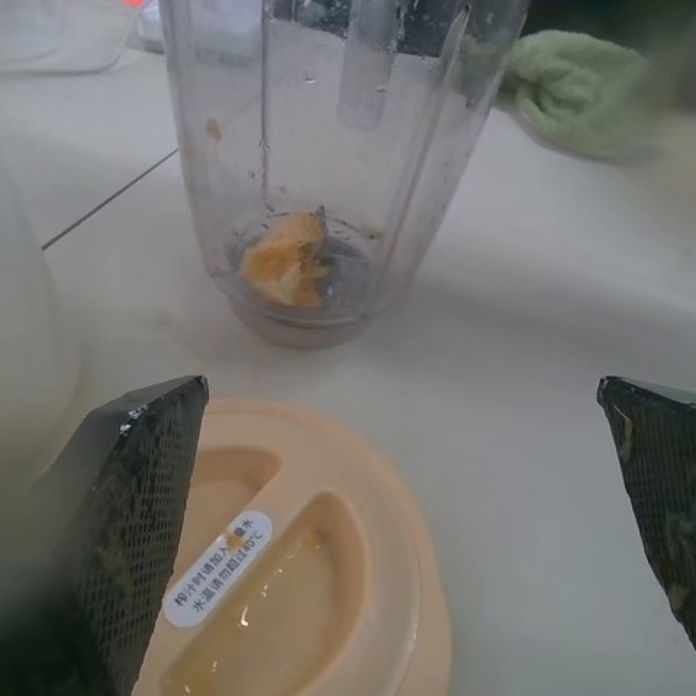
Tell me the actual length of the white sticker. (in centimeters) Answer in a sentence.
In real life, the white sticker is about 3.8 centimeters long.
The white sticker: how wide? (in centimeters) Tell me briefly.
The width of the white sticker is 1.2 centimeters.
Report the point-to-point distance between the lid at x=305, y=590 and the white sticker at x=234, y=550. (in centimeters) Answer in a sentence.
The direct distance between the lid at x=305, y=590 and the white sticker at x=234, y=550 works out to 2.6 centimeters.
